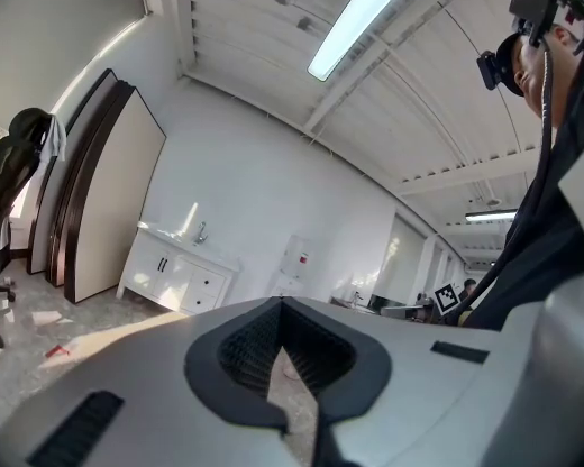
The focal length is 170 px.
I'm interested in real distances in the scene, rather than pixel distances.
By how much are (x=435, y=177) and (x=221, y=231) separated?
10.688 feet

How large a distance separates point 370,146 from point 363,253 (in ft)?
5.692

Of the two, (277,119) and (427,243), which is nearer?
(277,119)

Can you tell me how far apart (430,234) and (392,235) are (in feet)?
4.912

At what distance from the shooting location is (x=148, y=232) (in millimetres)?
1285

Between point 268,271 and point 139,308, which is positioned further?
point 268,271

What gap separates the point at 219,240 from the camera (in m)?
1.986

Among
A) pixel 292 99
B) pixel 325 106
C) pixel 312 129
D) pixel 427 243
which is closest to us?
pixel 325 106

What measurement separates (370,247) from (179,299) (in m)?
2.865

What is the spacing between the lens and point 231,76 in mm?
1726

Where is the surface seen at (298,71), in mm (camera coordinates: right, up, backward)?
(98, 1856, -1448)

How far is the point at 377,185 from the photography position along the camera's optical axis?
2945mm

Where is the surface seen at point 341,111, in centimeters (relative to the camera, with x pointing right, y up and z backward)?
(67.6, 157.5, -184.9)

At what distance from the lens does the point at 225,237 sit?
2.011 meters

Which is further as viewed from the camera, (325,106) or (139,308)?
(325,106)

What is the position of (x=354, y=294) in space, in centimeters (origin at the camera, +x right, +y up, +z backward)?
(98.8, -98.1, -257.7)

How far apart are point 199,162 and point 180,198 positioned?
1.713 feet

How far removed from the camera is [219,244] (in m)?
1.987

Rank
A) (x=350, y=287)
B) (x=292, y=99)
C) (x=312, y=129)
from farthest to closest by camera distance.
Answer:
(x=350, y=287), (x=312, y=129), (x=292, y=99)

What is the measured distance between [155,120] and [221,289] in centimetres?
197.5

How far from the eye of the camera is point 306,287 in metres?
2.410

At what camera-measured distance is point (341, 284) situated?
2.637 metres

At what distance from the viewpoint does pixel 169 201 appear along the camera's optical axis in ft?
5.729
